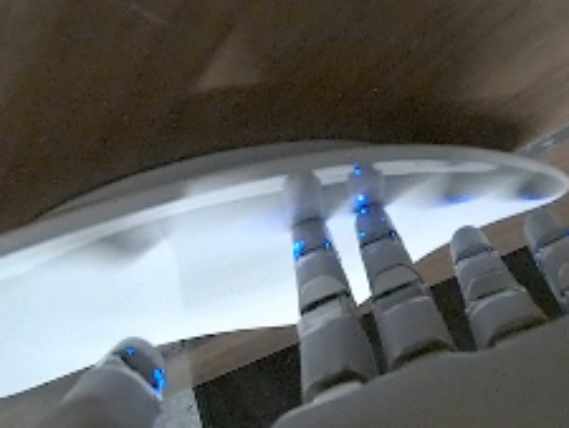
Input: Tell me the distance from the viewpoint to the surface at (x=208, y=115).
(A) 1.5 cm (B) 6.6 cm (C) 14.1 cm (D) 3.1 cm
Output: C
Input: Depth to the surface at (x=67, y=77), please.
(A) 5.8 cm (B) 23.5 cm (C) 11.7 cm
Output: C
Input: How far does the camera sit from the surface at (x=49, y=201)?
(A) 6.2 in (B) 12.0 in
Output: A
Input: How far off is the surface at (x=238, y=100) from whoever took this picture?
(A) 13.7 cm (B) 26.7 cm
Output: A
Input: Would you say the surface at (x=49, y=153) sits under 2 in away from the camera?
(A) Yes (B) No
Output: B
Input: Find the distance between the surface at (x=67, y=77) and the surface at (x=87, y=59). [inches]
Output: 0.3 in
